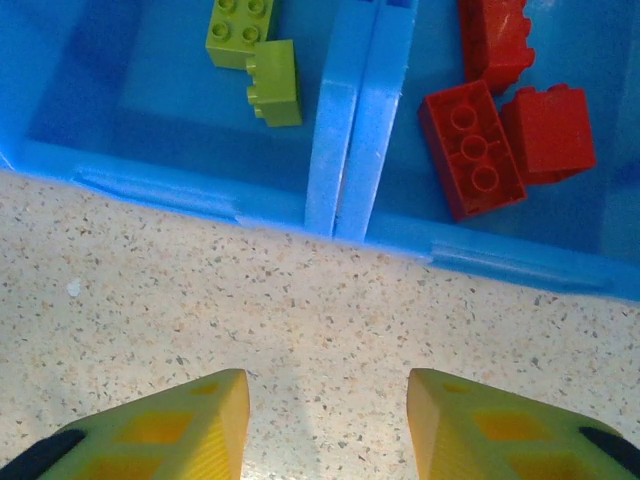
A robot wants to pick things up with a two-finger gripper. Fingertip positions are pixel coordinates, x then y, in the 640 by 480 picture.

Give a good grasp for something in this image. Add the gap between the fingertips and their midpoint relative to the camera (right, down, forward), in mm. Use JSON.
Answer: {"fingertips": [[227, 117], [319, 58]], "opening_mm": 60, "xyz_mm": [-26, -85, 213]}

